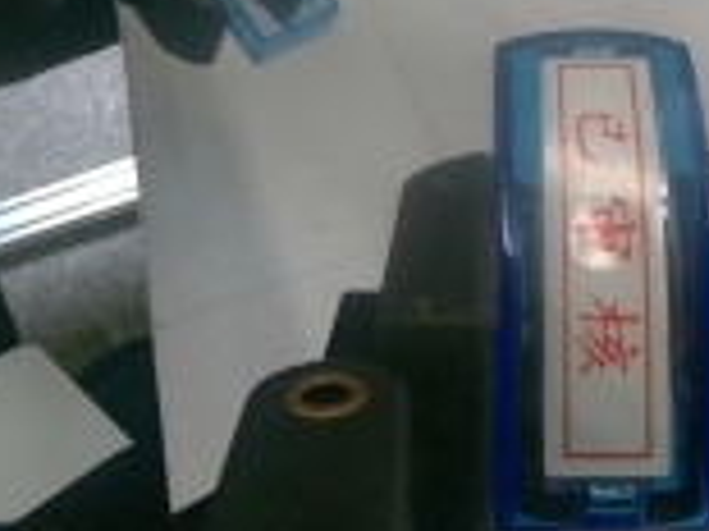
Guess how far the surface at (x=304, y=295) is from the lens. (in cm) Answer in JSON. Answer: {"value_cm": 32.4}
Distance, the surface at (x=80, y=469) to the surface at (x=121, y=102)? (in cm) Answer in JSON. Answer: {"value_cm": 126.0}
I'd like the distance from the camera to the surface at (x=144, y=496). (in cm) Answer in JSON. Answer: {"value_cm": 31.6}
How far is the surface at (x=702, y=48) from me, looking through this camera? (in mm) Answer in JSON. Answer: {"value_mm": 352}
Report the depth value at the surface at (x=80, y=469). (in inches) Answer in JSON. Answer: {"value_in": 13.4}
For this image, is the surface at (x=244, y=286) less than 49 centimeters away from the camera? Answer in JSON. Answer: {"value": true}
